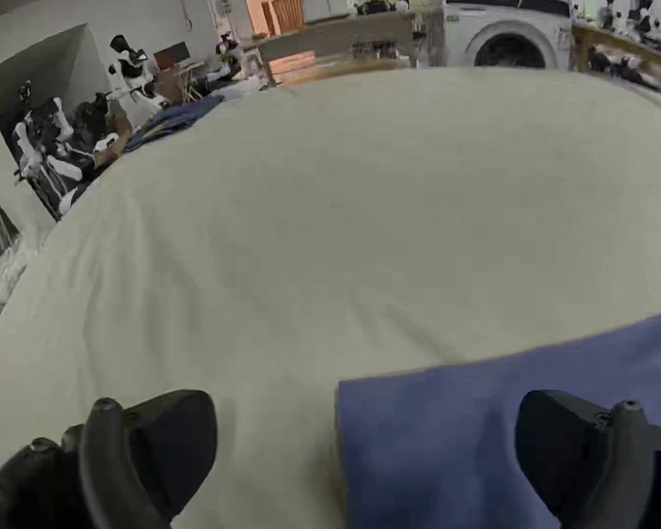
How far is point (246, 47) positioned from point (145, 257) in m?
1.210

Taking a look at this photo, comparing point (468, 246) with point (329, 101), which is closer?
point (468, 246)

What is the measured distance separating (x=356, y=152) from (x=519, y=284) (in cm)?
22.0

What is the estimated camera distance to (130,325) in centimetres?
19.3

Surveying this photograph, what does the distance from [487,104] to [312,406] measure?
1.498 feet

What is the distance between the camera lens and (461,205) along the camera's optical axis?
0.654 feet

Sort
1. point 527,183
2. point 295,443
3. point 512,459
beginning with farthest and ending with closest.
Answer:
point 527,183, point 295,443, point 512,459

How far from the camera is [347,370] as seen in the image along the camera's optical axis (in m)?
0.137

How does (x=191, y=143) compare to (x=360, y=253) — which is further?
(x=191, y=143)

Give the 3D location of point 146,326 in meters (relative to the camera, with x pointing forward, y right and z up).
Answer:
(0.188, -0.144, -0.048)

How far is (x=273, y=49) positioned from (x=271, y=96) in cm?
72.8

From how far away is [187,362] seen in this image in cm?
16.0

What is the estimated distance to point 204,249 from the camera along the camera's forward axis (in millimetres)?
233

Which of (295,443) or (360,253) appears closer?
(295,443)

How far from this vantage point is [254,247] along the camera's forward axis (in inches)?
8.63

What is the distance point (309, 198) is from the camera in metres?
0.247

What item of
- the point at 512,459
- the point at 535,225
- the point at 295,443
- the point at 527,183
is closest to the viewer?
the point at 512,459

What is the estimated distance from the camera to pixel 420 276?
6.50 inches

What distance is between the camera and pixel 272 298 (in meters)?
0.180

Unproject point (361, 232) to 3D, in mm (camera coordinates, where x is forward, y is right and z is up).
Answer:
(202, 22, 23)

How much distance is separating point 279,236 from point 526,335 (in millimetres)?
184

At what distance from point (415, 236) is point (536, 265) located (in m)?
0.085

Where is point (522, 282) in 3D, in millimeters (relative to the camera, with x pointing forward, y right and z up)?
(142, 115, -12)
